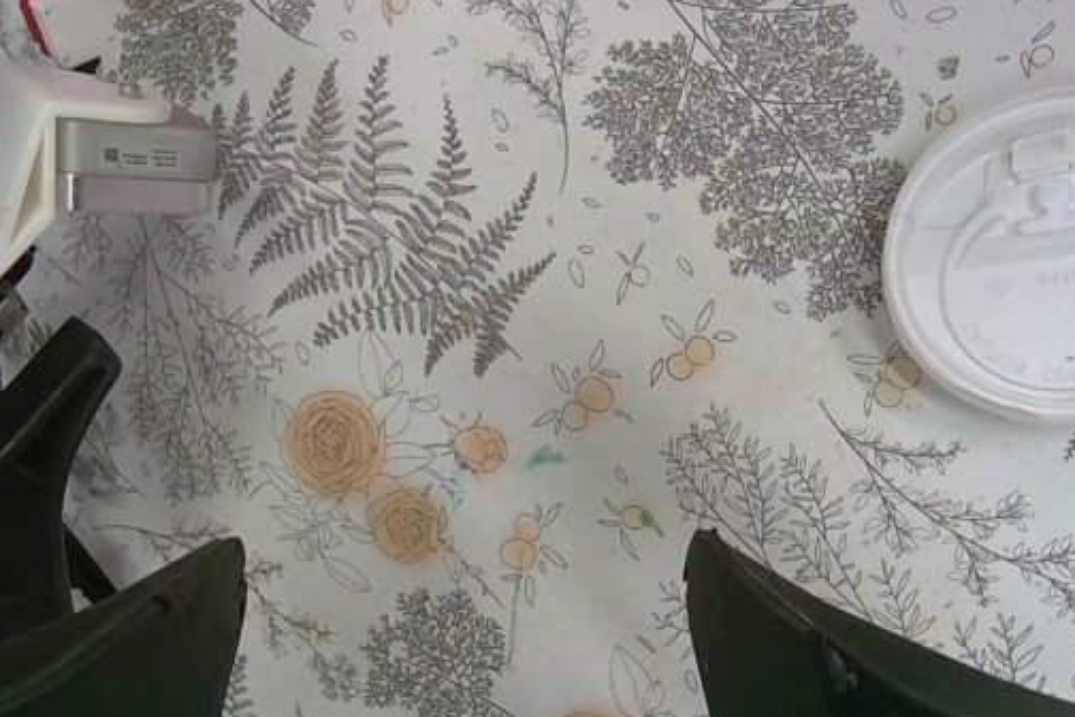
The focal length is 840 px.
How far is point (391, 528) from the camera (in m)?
0.306
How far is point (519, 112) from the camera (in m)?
0.285
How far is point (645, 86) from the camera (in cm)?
27.3
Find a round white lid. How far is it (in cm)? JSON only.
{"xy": [1018, 248], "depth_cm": 23.4}
